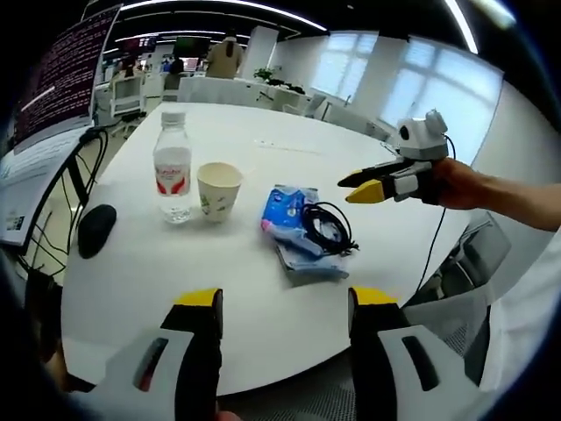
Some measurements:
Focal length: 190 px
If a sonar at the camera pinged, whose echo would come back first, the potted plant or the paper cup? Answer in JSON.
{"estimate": "the paper cup"}
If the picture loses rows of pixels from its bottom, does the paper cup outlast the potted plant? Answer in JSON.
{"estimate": "no"}
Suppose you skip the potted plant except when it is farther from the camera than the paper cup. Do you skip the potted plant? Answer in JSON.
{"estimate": "no"}
